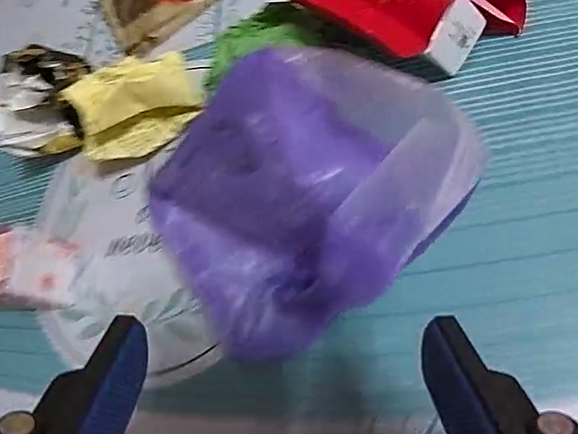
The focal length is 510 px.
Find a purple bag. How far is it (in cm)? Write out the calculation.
Location: (321, 168)
Opposite edges: (210, 101), (393, 279)
Apparent size = √((393 − 210)² + (279 − 101)²) = 255 px
Physical size ≈ 8.1 cm
Depth = focal length × physical size ÷ apparent size = 510 × 8.1 ÷ 255 = 16.2 cm
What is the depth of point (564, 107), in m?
0.204
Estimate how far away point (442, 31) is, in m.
0.206
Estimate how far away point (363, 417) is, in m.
0.188
